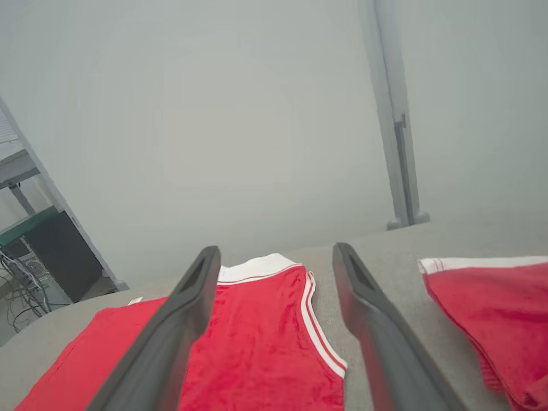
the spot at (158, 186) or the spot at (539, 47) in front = the spot at (539, 47)
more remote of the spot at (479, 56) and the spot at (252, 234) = the spot at (252, 234)
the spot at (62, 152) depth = 0.834 m
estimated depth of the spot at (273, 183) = 0.783 m
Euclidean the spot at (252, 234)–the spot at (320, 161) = 0.293 m
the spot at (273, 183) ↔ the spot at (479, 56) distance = 0.544 m
